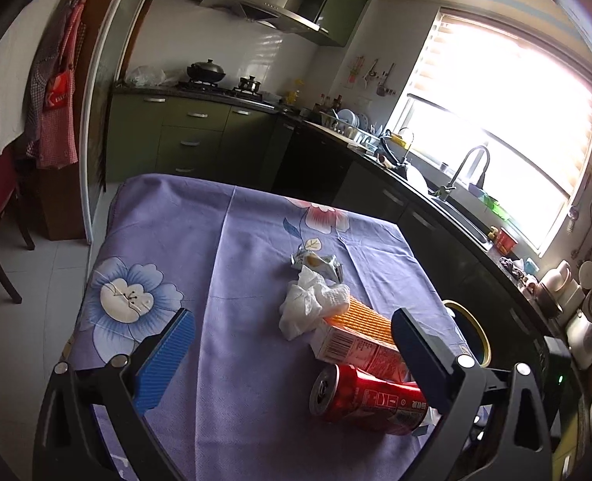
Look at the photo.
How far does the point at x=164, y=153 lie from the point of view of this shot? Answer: 1.475 m
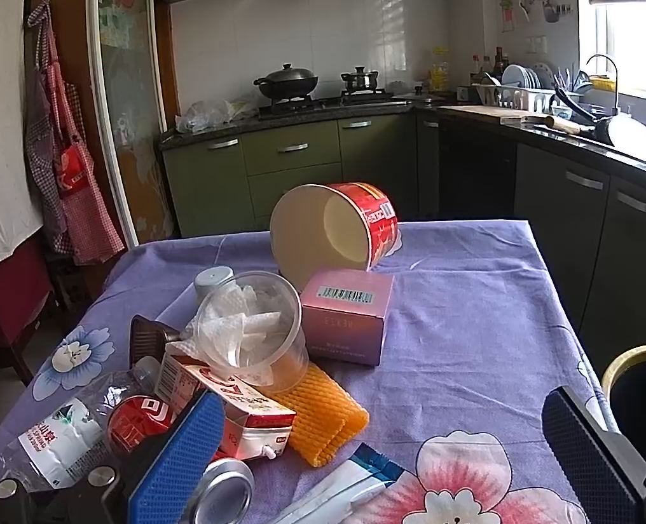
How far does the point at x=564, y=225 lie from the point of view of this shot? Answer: 0.929 m
